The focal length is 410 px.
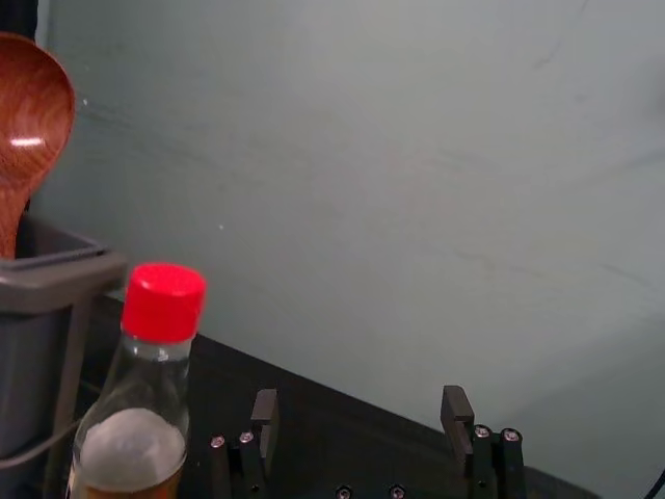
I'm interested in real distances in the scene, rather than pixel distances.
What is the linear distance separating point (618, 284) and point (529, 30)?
397 mm

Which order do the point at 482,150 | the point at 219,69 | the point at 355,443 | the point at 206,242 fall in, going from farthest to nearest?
the point at 206,242, the point at 219,69, the point at 482,150, the point at 355,443

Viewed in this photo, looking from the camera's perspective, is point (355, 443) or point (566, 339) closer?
point (355, 443)

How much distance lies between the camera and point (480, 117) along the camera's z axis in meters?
0.614

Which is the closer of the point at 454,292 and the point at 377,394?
the point at 454,292

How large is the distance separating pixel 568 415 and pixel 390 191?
0.473 metres

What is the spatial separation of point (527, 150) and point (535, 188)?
5.9 cm

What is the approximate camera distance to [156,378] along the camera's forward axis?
163mm

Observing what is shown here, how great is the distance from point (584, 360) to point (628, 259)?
172 mm

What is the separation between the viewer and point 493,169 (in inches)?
24.56

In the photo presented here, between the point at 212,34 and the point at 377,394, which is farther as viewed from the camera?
the point at 377,394

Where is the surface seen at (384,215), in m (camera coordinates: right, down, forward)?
(0.087, -0.057, 0.673)

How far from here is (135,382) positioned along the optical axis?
162 millimetres

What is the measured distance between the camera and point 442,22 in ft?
1.973

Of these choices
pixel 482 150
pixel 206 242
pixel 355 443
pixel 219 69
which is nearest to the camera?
pixel 355 443

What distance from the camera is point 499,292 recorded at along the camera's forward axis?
657 mm

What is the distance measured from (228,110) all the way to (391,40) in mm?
289

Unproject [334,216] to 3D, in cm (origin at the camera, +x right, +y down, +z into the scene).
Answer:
(0.4, -5.7, 69.2)

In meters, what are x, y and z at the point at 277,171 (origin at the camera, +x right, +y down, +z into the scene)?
(-0.091, -0.135, 0.696)

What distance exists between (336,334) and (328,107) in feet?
1.271

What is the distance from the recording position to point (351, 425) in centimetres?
39.5

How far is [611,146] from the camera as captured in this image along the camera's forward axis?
1.907 feet

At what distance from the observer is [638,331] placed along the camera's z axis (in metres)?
0.621
